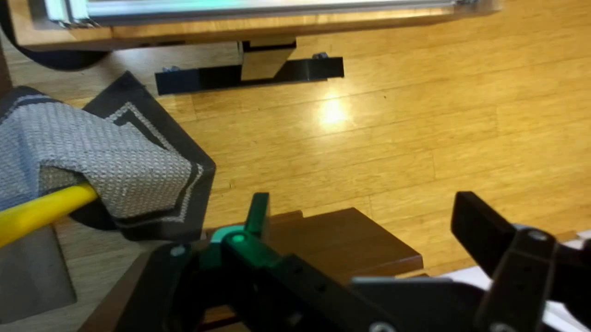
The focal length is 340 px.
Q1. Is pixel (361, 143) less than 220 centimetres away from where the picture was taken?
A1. Yes.

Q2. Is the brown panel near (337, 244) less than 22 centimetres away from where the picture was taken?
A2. No.

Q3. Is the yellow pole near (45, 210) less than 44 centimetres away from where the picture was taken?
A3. No.

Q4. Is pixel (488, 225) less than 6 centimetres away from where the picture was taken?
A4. No.

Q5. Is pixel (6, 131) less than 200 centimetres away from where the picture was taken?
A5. Yes.

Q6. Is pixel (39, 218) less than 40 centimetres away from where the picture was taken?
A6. No.

